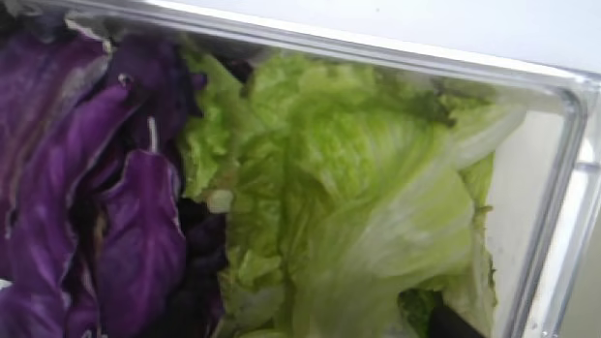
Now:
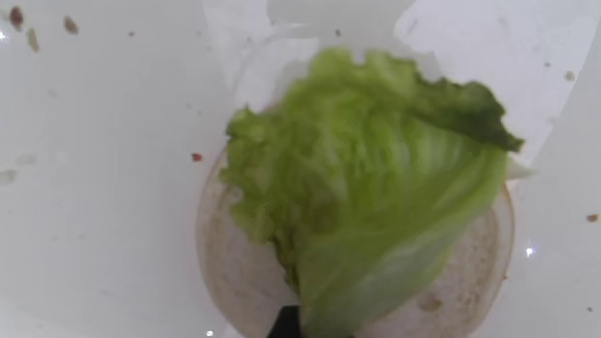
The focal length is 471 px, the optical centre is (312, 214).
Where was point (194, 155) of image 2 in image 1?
out of view
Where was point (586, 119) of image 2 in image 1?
out of view
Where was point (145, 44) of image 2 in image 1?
out of view
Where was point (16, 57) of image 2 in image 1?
out of view
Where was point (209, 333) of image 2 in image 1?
out of view
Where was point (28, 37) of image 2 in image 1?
out of view
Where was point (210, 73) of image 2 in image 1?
out of view
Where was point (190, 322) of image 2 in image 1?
out of view
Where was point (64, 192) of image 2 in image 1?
out of view
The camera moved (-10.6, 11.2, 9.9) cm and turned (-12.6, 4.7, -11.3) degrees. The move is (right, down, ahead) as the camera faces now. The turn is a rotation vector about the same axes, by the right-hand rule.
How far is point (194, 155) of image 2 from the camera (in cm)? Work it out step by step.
Same point in image 1: out of view, so can't triangulate
Estimated depth: about 14.5 cm
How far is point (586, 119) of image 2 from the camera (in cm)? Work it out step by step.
Same point in image 1: out of view, so can't triangulate
Estimated depth: about 13.3 cm
